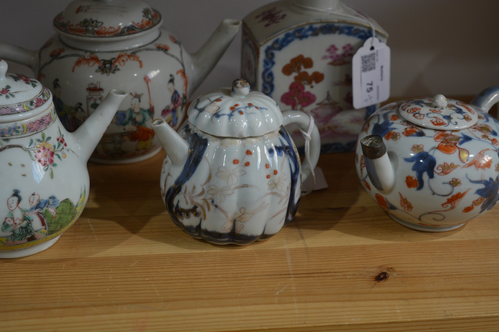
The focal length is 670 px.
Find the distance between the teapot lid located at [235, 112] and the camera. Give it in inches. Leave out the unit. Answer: 18.0
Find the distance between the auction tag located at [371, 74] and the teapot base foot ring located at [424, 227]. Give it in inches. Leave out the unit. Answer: 5.5
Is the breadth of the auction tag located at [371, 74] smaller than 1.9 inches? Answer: Yes.
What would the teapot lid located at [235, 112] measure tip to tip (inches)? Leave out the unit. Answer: 2.6
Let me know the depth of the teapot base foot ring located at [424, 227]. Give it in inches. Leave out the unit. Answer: 20.6
